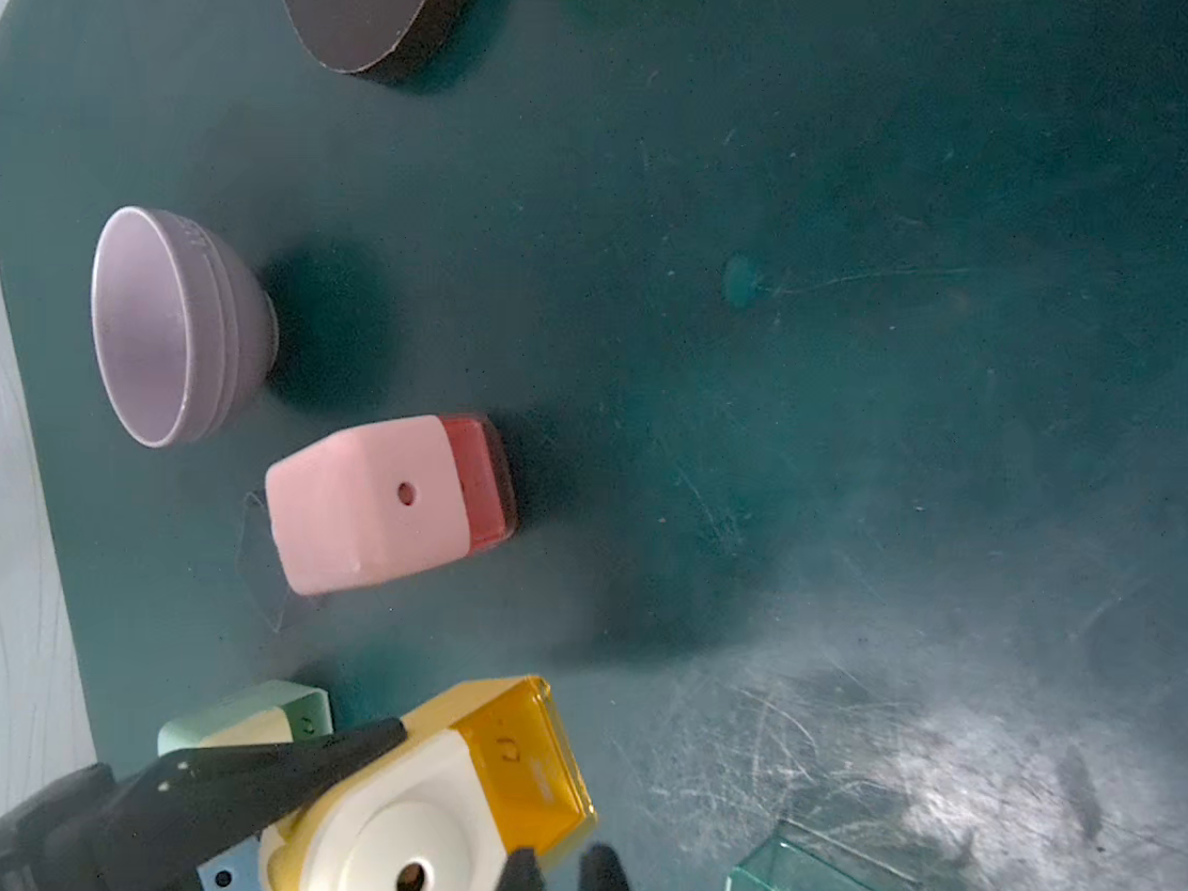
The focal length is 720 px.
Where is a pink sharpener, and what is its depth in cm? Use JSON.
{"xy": [378, 507], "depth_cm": 25.4}
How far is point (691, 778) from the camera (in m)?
0.27
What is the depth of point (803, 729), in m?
0.24
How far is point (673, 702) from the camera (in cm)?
27.1
